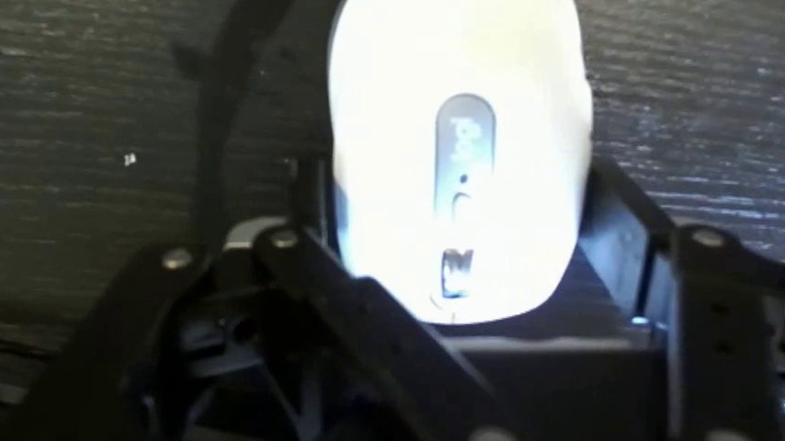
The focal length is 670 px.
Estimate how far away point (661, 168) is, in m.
0.18
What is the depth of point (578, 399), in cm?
8.7
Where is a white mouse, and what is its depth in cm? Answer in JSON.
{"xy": [460, 106], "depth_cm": 14.1}
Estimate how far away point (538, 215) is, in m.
0.15
